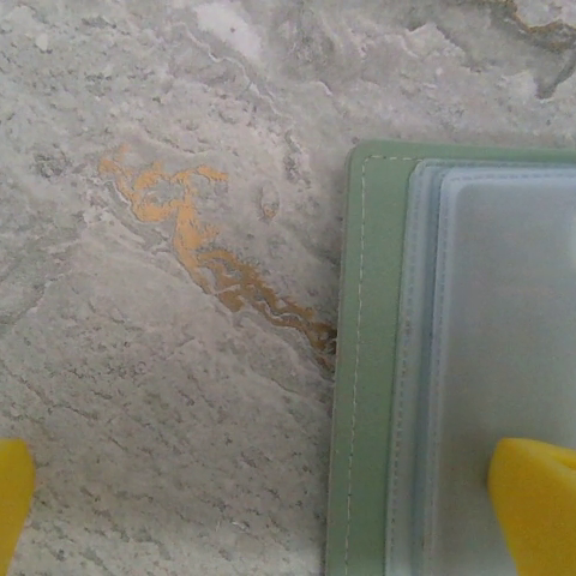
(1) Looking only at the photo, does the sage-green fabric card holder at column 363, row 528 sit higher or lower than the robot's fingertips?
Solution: Lower.
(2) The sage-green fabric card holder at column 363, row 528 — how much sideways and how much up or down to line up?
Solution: 2 centimetres to the right, 2 centimetres down.
